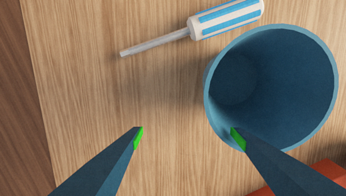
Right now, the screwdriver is 10.2 cm from the gripper tips.
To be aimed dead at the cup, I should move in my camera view up.
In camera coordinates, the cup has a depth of 17.7 cm.
